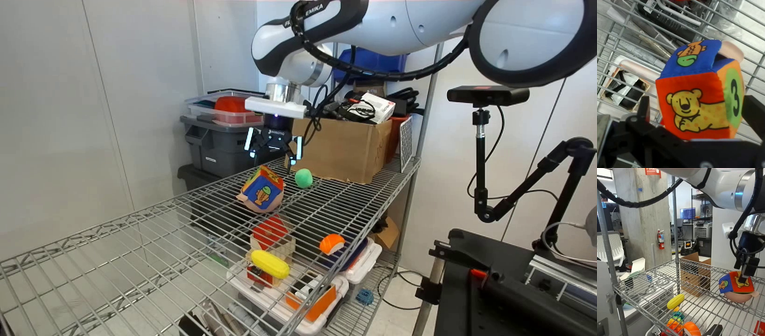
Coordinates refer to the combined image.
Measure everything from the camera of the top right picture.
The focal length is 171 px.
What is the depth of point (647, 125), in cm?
11.0
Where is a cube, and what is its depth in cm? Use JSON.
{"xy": [695, 93], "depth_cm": 17.8}
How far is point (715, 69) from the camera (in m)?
0.167
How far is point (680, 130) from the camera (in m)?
0.200
